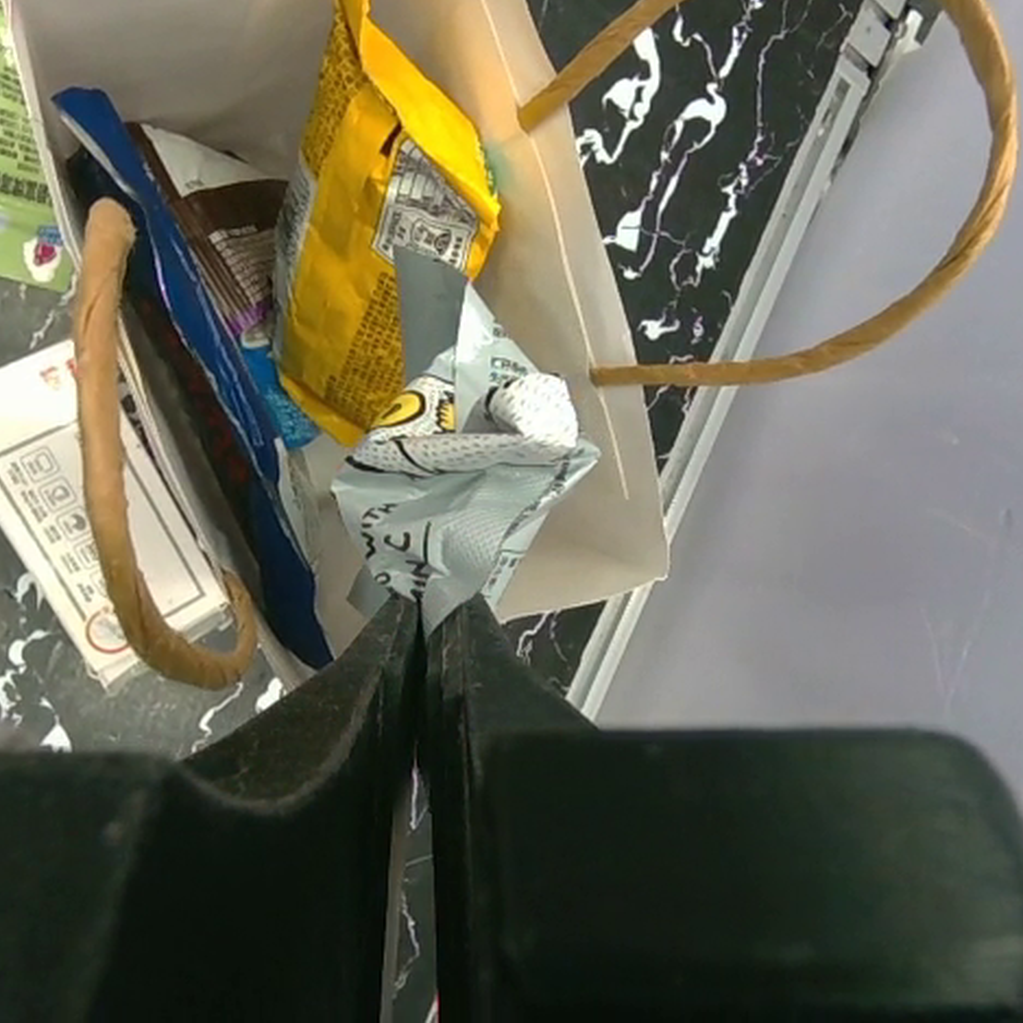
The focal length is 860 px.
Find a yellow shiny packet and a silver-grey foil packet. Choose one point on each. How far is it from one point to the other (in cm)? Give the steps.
Yellow shiny packet: pixel (391, 177), depth ≈ 19.6 cm
Silver-grey foil packet: pixel (448, 489), depth ≈ 13.5 cm
Offset across the image ≈ 7.4 cm
Depth offset = 19.6 - 13.5 = 6.1 cm
Distance = √(offset across the image² + depth offset²) = √(7.4² + 6.1²) = 9.6 cm
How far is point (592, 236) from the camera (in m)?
0.19
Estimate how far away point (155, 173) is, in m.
0.24
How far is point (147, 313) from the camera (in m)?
0.17
